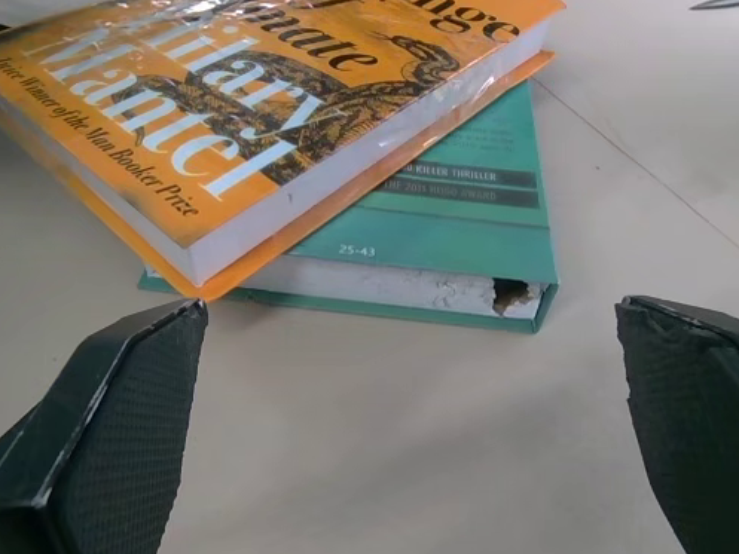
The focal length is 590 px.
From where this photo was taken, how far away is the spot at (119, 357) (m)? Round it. 0.07
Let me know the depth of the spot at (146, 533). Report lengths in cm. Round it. 7
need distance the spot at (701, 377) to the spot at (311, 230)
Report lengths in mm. 148
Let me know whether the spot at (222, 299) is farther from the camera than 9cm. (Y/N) Y
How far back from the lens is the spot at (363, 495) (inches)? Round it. 7
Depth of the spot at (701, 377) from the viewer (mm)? 75
